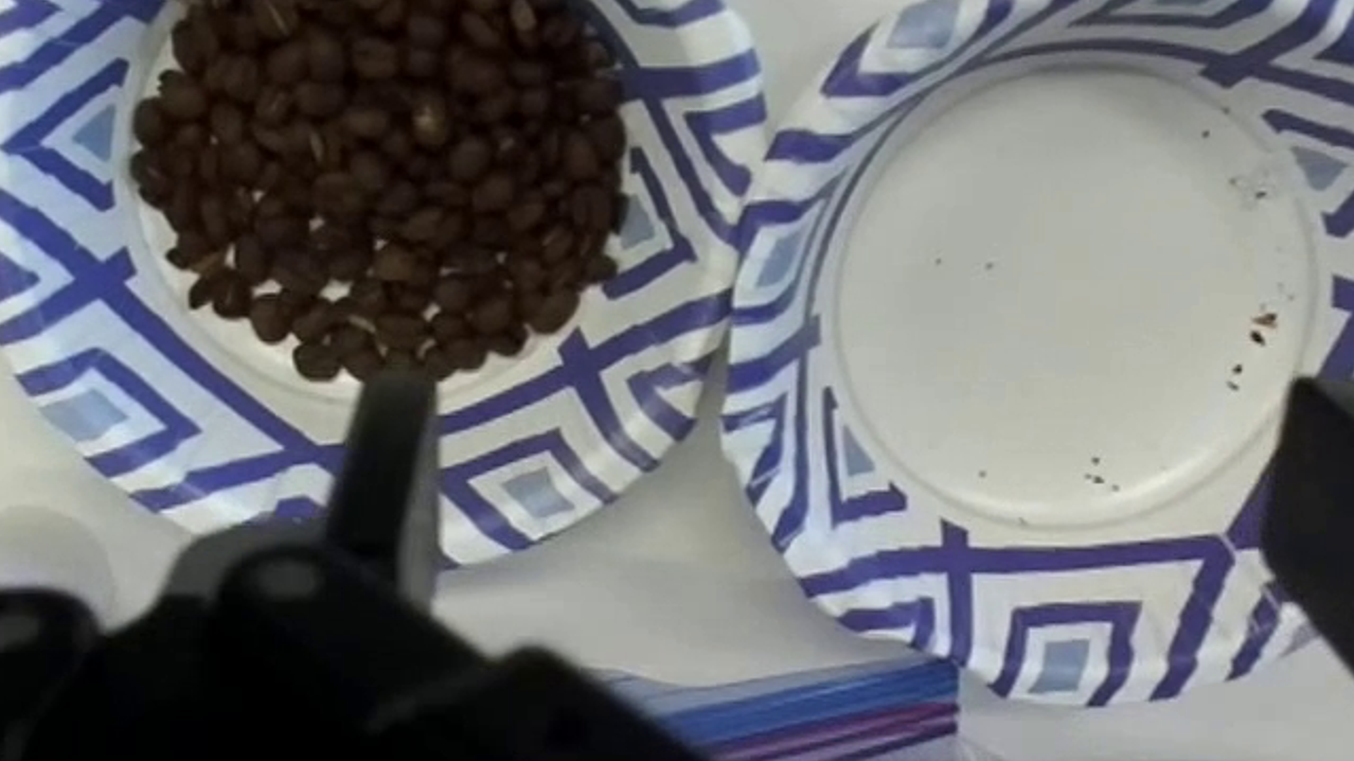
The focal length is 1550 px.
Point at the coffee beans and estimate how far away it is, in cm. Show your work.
Location: (388, 138)
Edges: (136, 140), (626, 140)
Apparent size = 626 - 136 = 490 px
Actual size ~ 9.7 cm
Distance from the camera = focal length * actual size / apparent size = 1550 * 9.7 / 490 = 30.7 cm
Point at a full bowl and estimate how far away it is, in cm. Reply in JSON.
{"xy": [39, 157], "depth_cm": 28.9}
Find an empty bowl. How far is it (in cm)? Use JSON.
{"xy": [1077, 306], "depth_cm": 32.3}
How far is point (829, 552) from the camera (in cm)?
29.4
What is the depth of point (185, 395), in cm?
30.8
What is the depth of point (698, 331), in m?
0.29
